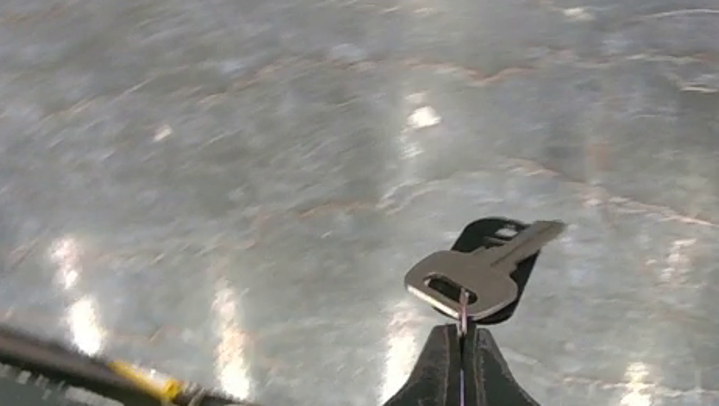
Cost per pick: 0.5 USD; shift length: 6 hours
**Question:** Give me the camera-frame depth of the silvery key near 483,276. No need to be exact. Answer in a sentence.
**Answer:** Measured from the camera, the silvery key near 483,276 is 15cm away.

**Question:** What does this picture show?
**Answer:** A silvery key with a dark tag behind it is at the tips of a dark gripper, above a shiny grey surface with streaky marks.

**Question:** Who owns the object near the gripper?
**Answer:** Can't tell from the photo.

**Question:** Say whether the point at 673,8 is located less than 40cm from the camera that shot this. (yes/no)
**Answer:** Yes

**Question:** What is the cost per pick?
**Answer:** 0.5 USD

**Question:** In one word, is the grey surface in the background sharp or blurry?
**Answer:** Blurry

